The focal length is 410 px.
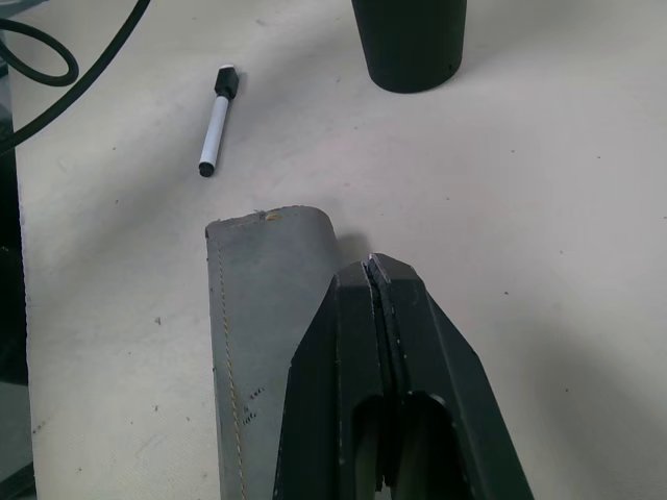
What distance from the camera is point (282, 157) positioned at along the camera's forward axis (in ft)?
0.715

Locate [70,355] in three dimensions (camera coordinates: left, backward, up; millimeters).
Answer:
(118, -187, -48)

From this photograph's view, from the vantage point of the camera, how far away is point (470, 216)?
0.166m

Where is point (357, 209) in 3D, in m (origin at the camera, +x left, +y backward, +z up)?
(-0.014, -0.183, 0.018)

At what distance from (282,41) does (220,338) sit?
22.6 centimetres

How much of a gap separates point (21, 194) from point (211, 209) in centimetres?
15.1

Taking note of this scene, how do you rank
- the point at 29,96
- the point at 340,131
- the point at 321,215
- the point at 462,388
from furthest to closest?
the point at 29,96 > the point at 340,131 > the point at 321,215 > the point at 462,388

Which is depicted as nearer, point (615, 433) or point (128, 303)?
point (615, 433)

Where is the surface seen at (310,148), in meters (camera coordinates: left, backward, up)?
(0.009, -0.216, 0.054)

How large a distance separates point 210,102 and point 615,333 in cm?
24.5

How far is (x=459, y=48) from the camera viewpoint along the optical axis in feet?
0.670

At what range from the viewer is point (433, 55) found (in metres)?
0.199

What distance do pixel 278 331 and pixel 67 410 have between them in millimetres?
113

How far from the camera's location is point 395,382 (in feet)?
0.203

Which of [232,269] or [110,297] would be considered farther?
[110,297]

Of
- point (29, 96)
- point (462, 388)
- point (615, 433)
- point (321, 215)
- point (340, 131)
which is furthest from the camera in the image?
point (29, 96)

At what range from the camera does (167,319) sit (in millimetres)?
183

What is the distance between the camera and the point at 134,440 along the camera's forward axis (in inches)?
6.13

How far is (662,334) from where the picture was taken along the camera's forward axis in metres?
0.124

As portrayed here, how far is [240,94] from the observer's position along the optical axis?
26.0cm

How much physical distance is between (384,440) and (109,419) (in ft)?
0.476

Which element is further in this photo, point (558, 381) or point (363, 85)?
point (363, 85)

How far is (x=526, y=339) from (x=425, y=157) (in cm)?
9.4
